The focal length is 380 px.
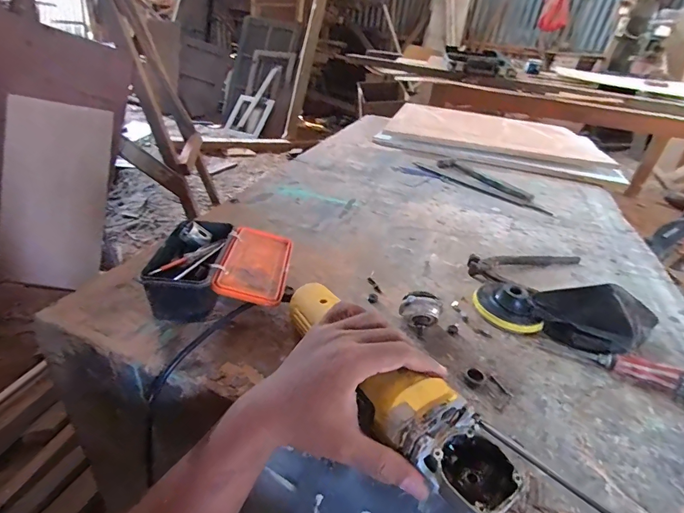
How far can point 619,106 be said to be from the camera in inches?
88.19

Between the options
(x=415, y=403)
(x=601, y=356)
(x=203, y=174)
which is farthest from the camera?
(x=203, y=174)

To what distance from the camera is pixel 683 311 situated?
0.576 meters

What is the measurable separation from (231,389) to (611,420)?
15.01 inches

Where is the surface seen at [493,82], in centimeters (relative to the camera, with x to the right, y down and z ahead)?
(91.3, -105.3, 227.8)

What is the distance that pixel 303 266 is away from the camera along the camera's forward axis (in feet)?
1.810

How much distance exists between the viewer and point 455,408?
29.6 cm

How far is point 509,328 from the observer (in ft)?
1.601

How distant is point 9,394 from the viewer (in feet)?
3.371

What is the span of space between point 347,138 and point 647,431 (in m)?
1.039

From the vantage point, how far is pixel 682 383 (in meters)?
0.416

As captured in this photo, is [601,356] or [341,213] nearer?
[601,356]

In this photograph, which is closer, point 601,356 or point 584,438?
point 584,438

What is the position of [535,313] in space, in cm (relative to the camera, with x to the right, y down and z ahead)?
(24.9, 7.3, 49.3)

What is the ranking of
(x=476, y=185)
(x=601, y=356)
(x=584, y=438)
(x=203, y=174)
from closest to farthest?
(x=584, y=438), (x=601, y=356), (x=476, y=185), (x=203, y=174)

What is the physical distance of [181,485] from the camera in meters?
0.308

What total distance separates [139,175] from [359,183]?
7.317 ft

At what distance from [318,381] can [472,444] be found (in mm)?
127

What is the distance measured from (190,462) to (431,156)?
3.371 feet

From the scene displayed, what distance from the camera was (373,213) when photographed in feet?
2.424

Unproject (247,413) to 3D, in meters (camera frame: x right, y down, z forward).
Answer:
(-0.080, 0.132, 0.317)

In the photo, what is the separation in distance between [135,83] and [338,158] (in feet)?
3.314

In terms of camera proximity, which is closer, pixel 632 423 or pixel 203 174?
pixel 632 423
